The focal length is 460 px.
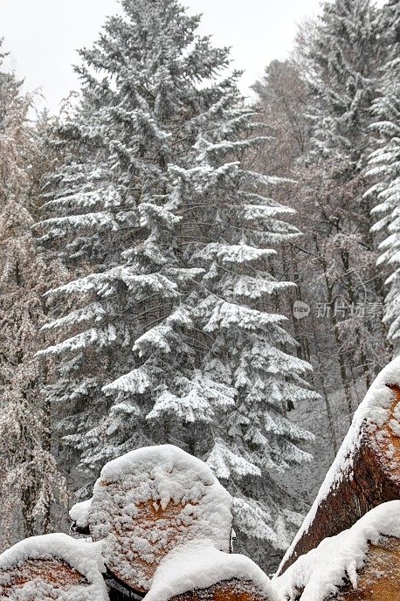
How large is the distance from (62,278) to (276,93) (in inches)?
572

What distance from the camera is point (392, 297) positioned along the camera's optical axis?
1045cm

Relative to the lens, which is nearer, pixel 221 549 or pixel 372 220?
pixel 221 549

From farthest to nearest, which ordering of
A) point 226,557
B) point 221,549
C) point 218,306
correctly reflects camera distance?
point 218,306 > point 221,549 > point 226,557

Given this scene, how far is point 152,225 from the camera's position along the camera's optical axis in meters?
9.54

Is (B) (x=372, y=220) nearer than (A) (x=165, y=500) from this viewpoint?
No

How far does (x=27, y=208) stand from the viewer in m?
10.7

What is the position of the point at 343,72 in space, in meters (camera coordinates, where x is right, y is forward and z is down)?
(4.14, 13.43, -6.58)

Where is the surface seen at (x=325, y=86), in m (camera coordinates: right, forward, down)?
(3.77, 14.00, -6.45)

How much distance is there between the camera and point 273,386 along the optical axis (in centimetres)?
962

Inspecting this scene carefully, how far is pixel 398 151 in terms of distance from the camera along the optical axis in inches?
391

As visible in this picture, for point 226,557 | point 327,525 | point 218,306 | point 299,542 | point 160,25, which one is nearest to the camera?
point 226,557

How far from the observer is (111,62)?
33.9ft

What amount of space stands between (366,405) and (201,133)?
10465 millimetres

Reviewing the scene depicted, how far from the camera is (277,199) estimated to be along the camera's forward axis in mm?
14984

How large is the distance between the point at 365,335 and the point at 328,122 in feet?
21.1

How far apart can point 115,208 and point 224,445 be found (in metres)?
5.52

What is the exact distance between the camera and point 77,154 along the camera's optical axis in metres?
12.3

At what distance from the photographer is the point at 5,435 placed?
8468 millimetres

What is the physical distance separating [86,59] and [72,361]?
6.73m

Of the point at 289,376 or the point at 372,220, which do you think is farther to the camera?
the point at 372,220

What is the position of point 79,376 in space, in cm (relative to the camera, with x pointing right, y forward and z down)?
(-267, 1013, 167)

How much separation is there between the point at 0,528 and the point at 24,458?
138cm
